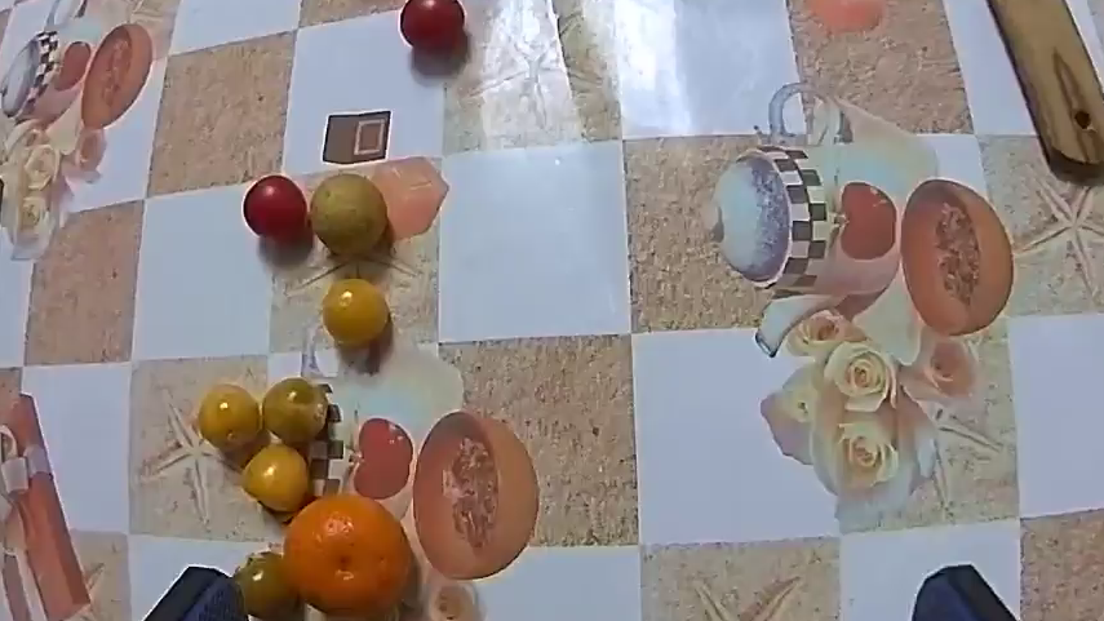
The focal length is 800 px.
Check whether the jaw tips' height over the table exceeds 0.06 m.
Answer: yes
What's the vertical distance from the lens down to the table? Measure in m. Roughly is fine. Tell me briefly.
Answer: The camera is at 0.25 m.
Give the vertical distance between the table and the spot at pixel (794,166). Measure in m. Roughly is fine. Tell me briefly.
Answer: It's 0.00 m up.
